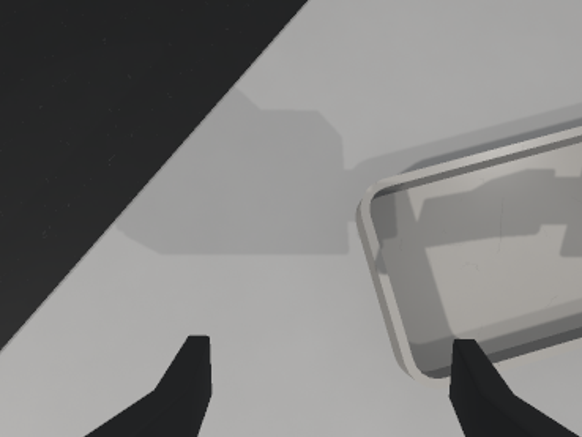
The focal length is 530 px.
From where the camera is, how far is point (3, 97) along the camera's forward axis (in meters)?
1.126

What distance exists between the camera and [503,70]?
284 millimetres

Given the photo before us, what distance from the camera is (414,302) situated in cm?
26.4

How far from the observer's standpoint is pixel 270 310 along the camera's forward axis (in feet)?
0.882

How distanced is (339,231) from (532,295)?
10.2cm

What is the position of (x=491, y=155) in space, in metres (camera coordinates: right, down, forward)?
(0.097, -0.030, 0.250)

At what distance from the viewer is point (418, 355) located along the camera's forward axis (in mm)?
260

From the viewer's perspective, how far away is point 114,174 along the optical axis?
1.094 meters

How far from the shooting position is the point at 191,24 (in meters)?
1.139

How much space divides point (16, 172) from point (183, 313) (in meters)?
0.982

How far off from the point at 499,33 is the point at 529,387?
189 millimetres

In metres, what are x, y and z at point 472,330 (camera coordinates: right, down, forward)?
(0.091, 0.056, 0.261)

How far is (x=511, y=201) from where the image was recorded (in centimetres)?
27.0

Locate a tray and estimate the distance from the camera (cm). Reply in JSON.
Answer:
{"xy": [532, 250], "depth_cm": 26.6}
